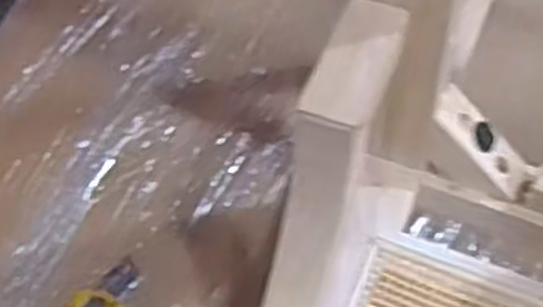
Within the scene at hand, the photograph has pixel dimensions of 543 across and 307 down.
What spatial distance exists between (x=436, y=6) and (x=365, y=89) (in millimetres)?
54

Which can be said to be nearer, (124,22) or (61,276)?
(61,276)

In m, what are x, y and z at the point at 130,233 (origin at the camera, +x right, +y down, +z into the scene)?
(-0.099, 0.057, 0.620)

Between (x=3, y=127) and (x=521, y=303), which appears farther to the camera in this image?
(x=3, y=127)

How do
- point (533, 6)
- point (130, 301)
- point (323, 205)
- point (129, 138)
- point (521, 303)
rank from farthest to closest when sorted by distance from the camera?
point (533, 6) → point (129, 138) → point (130, 301) → point (521, 303) → point (323, 205)

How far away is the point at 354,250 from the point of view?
20.56 inches

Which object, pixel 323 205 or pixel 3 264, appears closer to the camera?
pixel 323 205

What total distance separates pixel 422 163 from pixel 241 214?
0.479 feet

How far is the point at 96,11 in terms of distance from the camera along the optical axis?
28.80 inches

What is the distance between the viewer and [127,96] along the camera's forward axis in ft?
2.230

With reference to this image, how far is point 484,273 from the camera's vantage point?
51.7 cm

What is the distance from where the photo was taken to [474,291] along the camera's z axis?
512 mm

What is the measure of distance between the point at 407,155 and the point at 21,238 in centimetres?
27.6

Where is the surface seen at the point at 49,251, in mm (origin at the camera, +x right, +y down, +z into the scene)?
(-156, 69, 615)

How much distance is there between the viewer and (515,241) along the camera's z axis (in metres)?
0.614

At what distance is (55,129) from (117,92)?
5.6 cm

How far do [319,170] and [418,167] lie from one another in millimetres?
133

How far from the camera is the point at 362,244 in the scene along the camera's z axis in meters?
0.524

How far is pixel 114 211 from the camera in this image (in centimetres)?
62.8

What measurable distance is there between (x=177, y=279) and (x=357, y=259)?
0.468 ft

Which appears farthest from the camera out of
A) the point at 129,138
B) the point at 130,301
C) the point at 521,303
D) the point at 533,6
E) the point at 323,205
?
the point at 533,6

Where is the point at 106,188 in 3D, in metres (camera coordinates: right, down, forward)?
(-0.119, 0.025, 0.638)

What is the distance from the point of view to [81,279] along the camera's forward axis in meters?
0.602
